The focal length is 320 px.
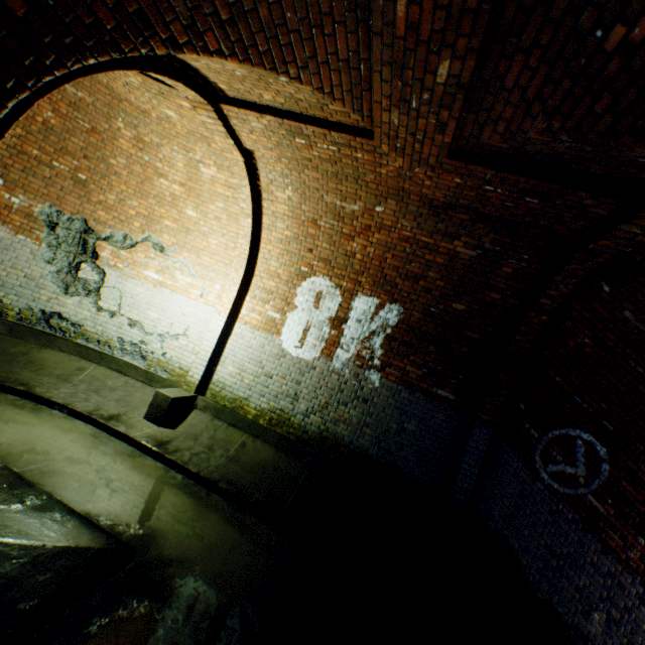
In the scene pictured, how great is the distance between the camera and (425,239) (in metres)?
4.94

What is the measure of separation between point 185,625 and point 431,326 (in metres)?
4.83

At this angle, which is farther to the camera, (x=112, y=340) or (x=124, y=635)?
(x=112, y=340)

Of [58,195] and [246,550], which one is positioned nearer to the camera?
[246,550]

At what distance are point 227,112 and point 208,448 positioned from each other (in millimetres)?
4956

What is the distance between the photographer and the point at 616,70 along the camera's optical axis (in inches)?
75.5

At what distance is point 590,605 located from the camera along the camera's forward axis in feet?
15.5

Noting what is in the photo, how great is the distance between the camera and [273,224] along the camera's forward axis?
233 inches

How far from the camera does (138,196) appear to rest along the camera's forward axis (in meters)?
6.28

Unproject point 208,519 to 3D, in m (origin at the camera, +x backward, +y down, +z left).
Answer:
(-3.84, 2.35, 1.36)

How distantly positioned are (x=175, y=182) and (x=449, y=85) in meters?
5.17

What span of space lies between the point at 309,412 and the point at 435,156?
4.43 meters

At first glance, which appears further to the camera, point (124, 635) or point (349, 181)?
point (349, 181)

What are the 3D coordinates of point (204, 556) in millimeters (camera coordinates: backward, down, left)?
(-3244, 2357, 1191)

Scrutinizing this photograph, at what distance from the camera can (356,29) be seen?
2584 millimetres

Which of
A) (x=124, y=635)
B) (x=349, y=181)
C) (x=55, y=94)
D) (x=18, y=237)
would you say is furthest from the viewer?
(x=18, y=237)

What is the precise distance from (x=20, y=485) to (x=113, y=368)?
3.65 meters

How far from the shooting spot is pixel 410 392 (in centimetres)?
562

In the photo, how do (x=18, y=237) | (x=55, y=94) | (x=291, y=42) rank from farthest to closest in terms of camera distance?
(x=18, y=237)
(x=55, y=94)
(x=291, y=42)

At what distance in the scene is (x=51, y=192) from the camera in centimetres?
595

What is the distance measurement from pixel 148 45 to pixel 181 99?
7.19 feet

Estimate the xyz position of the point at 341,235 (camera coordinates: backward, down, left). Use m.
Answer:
(-5.51, -1.49, -0.32)

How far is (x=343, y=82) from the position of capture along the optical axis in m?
3.06
